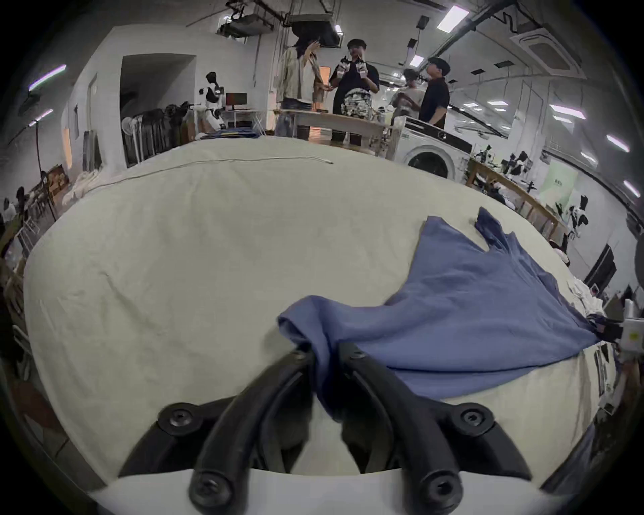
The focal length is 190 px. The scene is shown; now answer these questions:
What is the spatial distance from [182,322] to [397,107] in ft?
6.901

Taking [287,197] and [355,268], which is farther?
[287,197]

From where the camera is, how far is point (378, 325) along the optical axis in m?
0.132

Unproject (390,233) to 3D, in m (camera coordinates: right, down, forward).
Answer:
(0.106, -0.038, 0.282)

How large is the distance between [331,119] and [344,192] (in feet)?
4.235

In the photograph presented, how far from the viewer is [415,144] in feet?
3.716

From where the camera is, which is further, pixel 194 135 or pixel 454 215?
pixel 194 135

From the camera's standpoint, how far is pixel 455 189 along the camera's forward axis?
0.648m

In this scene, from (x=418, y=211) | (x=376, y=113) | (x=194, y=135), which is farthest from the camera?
(x=194, y=135)

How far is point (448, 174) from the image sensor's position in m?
1.207

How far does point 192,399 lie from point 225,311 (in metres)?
0.083

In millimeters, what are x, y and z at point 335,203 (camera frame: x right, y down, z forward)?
(24, -95, 322)

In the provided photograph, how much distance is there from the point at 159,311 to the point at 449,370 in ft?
0.872

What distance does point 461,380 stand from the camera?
11.3cm

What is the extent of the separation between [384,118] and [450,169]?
0.694 m

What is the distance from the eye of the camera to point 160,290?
0.149m

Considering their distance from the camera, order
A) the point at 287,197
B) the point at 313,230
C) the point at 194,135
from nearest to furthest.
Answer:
1. the point at 313,230
2. the point at 287,197
3. the point at 194,135

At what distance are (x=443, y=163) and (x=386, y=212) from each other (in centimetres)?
133.5

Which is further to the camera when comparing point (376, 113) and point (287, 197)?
point (376, 113)

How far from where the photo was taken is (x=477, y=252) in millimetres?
271

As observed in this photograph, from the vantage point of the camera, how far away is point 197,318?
0.462ft

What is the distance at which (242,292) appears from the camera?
6.65 inches

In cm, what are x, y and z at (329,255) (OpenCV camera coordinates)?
(0.9, -0.3, 22.5)
